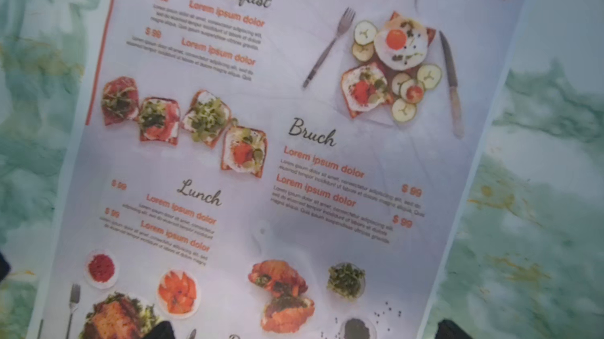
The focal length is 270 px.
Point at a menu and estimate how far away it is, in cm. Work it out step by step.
Pixel: (271, 173)
Edge pixels: (85, 118), (456, 214)
Span in pixels = √((456 − 85)² + (214 − 118)²) = 383 px
Actual span ≈ 20.5 cm
Depth = focal length × actual span ÷ span in pixels = 270 × 20.5 ÷ 383 = 14.5 cm
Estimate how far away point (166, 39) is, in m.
0.15
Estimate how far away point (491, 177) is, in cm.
12.7
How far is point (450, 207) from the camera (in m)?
0.13
